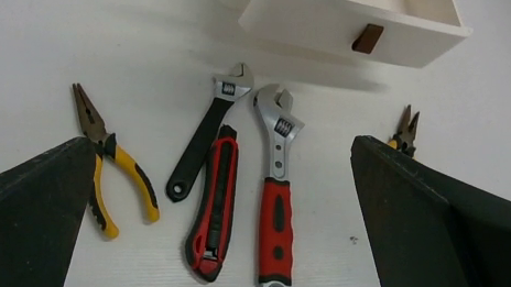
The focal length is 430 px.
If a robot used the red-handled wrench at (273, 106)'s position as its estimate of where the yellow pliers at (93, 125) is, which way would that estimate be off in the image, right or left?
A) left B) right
B
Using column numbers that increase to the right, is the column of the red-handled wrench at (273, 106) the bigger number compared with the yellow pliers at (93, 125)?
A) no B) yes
B
